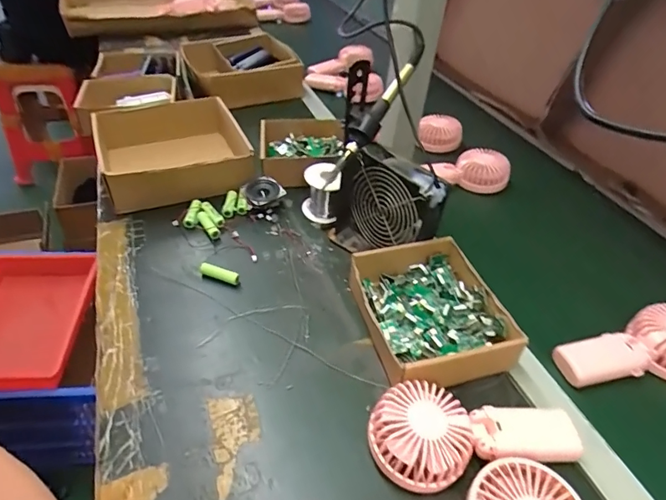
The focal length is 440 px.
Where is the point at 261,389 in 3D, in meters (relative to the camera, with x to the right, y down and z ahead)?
(-0.072, 0.140, 0.444)

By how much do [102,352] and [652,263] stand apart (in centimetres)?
76.8

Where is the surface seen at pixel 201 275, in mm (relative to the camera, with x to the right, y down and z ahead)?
(-164, 32, 553)

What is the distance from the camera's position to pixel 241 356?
1.536 feet

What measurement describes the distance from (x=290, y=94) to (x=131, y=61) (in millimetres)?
373

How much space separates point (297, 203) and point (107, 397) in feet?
1.18

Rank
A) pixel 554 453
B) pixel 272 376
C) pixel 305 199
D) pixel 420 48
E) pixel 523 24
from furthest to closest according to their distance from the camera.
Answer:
pixel 523 24, pixel 305 199, pixel 420 48, pixel 272 376, pixel 554 453

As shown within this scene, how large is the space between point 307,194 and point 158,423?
15.23 inches

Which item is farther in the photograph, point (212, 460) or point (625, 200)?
point (625, 200)

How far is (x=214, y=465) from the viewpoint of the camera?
38.8 cm

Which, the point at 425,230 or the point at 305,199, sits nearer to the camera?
the point at 425,230

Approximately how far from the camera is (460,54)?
46.25 inches

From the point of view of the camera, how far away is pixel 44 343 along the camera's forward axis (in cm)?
86.1

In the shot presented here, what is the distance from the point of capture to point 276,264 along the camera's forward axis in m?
0.57

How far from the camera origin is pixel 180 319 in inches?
19.79

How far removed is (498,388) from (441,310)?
97 millimetres

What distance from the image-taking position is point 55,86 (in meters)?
1.62

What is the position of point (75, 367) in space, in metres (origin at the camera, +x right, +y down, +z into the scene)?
(-0.504, 0.229, 0.866)

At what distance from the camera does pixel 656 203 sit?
0.71 m

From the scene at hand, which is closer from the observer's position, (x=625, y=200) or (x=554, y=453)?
(x=554, y=453)

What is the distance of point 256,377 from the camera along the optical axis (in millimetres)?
450

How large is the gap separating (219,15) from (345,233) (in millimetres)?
956

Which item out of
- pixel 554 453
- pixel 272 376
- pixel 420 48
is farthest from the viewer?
pixel 420 48
